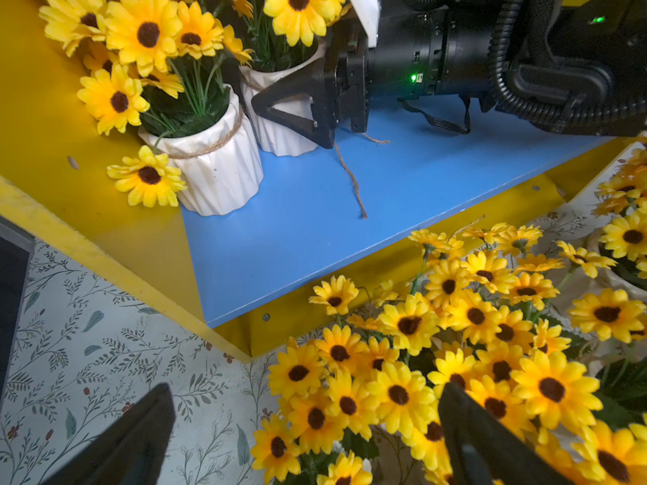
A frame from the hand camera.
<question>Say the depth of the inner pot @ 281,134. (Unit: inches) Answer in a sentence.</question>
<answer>The inner pot @ 281,134 is at a depth of 10.7 inches.</answer>
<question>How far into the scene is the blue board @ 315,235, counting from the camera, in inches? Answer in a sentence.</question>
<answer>The estimated depth of the blue board @ 315,235 from the camera is 9.6 inches.</answer>
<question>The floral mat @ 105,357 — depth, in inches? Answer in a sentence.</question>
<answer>The floral mat @ 105,357 has a depth from the camera of 13.1 inches.</answer>
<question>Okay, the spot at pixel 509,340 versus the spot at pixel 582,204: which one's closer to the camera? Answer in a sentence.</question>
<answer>Between the spot at pixel 509,340 and the spot at pixel 582,204, the one more in the foreground is the spot at pixel 509,340.</answer>
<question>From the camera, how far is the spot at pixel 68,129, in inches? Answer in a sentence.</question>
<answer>The z-distance from the camera to the spot at pixel 68,129 is 4.9 inches.</answer>
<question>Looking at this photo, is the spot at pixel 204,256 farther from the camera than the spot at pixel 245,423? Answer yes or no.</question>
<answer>No.</answer>
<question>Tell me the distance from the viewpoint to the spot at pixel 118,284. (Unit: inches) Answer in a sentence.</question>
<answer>From the lens, the spot at pixel 118,284 is about 5.3 inches away.</answer>
